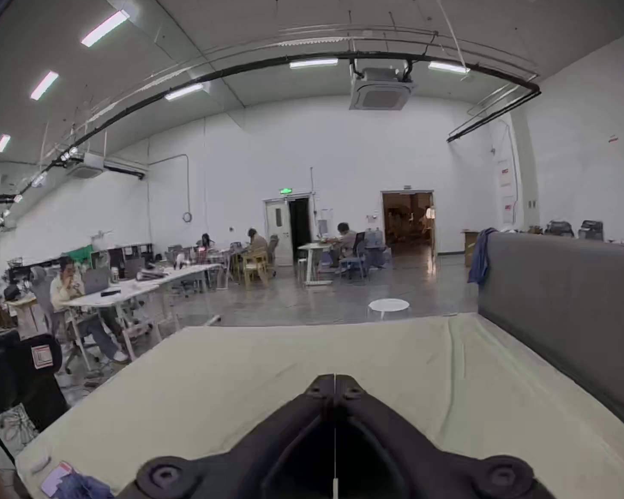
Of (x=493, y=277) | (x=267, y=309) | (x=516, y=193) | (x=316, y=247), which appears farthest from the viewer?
(x=516, y=193)

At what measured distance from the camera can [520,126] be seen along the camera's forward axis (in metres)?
5.04

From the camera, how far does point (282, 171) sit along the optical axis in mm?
7114

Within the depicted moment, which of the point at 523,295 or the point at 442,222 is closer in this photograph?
the point at 523,295

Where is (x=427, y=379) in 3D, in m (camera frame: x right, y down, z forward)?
(0.414, 0.471, 0.731)

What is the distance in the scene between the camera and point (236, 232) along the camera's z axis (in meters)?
7.37

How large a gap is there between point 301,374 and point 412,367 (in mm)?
446

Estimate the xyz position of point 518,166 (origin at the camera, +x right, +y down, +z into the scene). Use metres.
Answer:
(6.030, -2.656, 5.241)

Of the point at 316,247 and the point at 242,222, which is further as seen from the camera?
the point at 242,222

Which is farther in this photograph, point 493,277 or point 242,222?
point 242,222

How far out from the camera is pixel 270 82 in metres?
5.82

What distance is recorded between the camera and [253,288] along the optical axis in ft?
16.08

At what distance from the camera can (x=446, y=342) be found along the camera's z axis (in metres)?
0.97

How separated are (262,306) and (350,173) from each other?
16.214 feet

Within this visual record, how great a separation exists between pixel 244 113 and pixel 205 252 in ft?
15.54

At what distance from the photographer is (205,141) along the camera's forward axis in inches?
284.62

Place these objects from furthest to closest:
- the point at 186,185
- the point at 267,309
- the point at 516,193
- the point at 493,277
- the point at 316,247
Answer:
the point at 186,185 > the point at 516,193 > the point at 316,247 > the point at 267,309 > the point at 493,277

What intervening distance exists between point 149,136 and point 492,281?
34.404 feet

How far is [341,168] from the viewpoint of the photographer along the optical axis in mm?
6963

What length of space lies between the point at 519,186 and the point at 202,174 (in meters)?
9.89

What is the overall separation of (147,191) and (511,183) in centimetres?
1227.3

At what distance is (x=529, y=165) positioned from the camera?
5.13m

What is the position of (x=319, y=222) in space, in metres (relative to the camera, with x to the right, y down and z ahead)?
(0.211, -0.793, 6.999)
